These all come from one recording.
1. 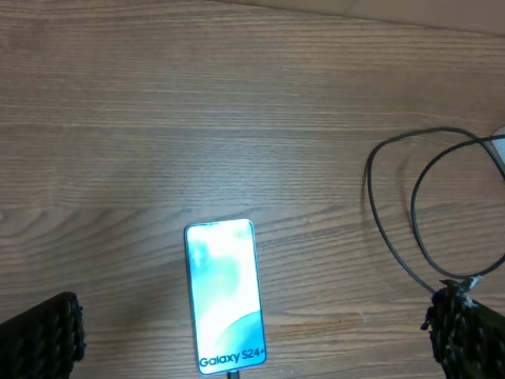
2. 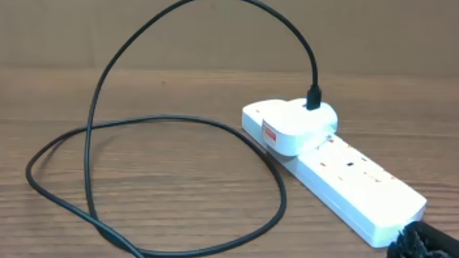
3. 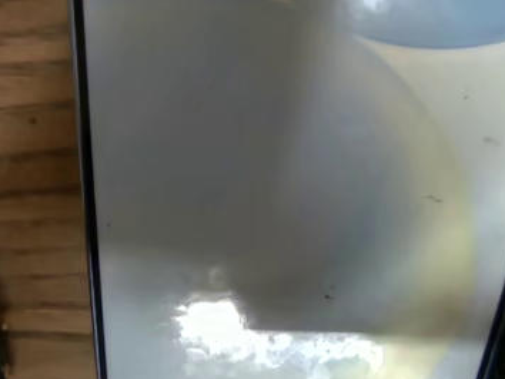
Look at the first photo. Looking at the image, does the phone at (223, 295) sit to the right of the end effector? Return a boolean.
false
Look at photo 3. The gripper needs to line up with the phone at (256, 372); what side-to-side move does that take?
That's 7 mm to the right.
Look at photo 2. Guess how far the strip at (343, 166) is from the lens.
Its depth is about 374 mm.
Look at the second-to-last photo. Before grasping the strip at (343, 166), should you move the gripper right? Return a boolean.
true
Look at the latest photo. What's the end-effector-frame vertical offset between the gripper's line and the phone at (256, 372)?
Nudge it 4 mm down.
